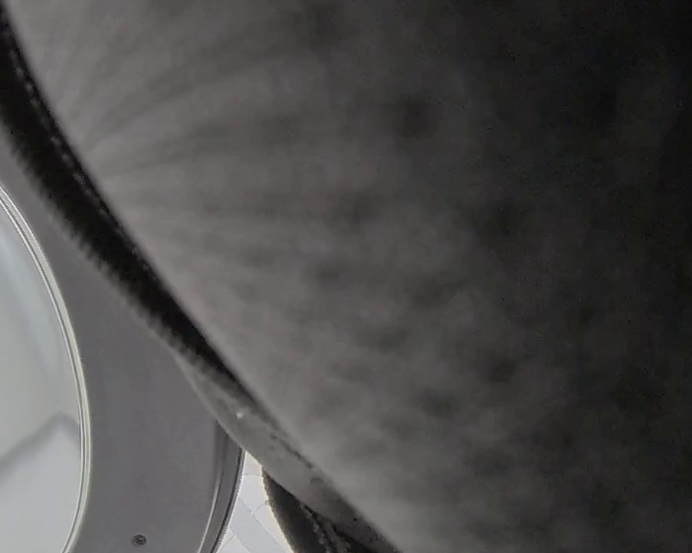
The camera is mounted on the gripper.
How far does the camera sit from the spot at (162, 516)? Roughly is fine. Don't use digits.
one hundred eighty-three millimetres
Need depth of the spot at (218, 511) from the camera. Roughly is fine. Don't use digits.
one hundred ninety-seven millimetres
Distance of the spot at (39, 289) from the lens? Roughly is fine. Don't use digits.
one hundred seventy millimetres
